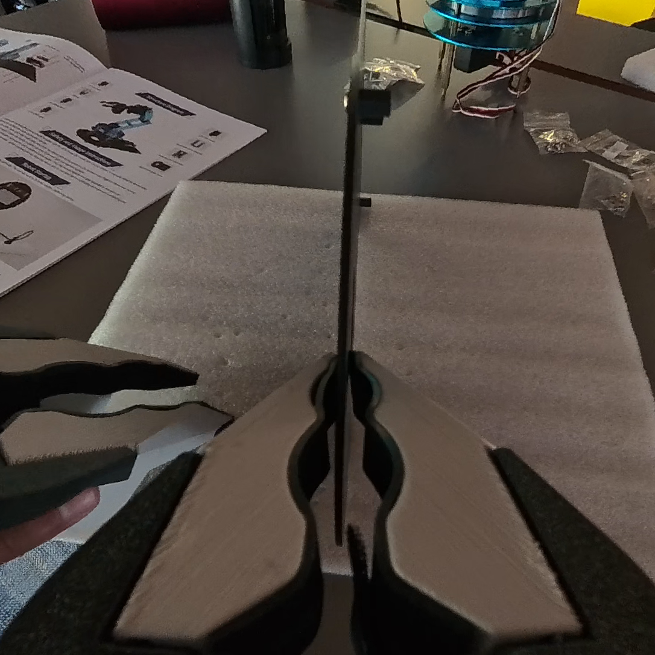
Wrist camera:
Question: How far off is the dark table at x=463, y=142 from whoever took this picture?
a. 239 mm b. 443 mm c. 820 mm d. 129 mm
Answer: b

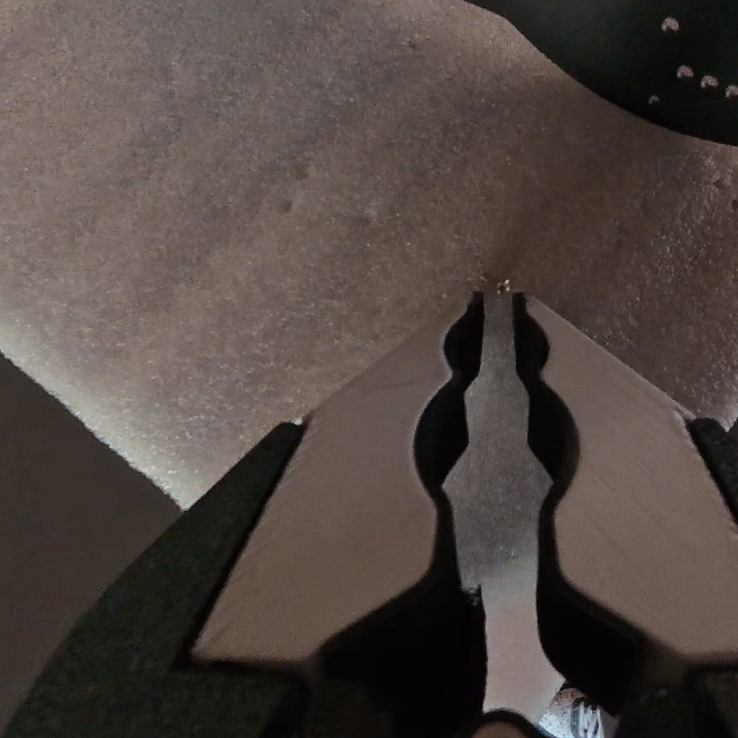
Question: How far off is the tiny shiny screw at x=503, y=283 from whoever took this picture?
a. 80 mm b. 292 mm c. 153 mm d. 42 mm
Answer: c

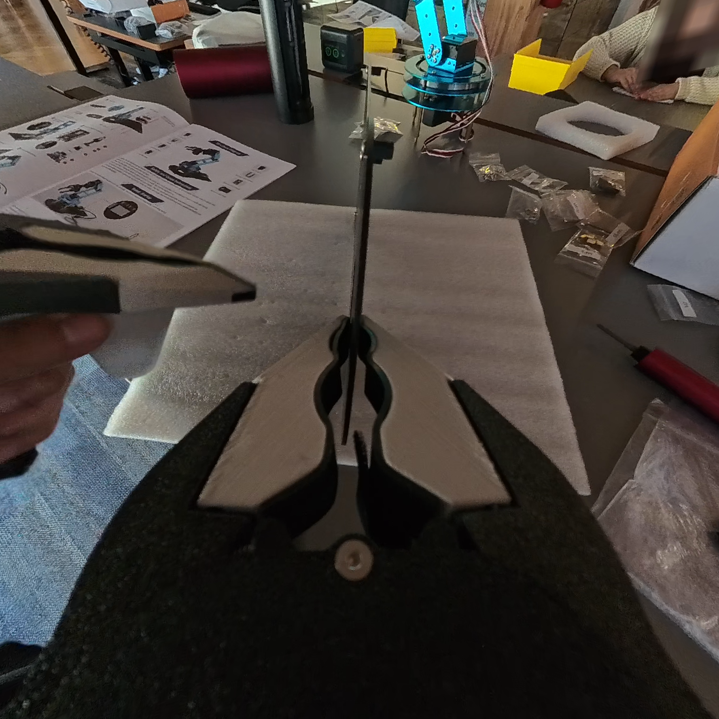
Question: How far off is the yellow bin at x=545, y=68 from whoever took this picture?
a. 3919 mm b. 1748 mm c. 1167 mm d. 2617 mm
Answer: c

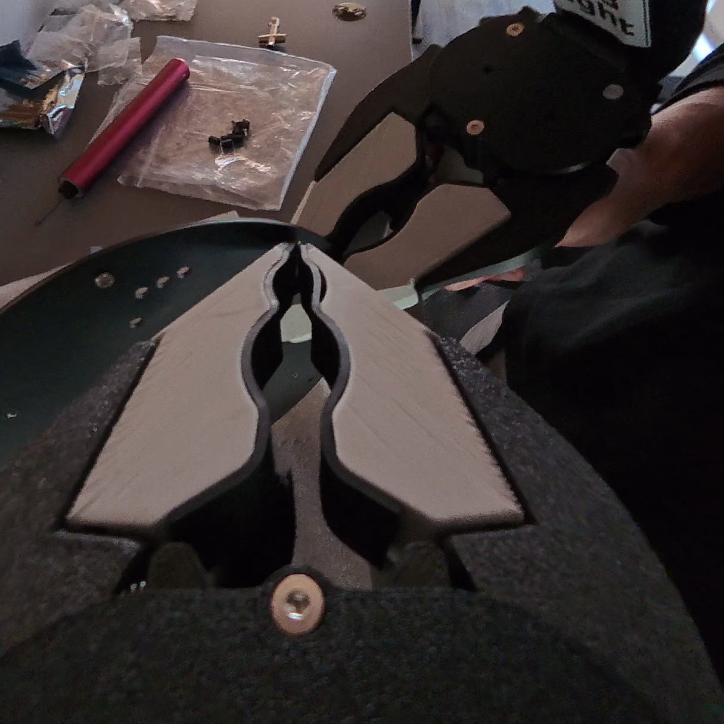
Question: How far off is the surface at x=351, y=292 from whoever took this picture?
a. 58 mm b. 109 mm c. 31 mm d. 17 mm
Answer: b

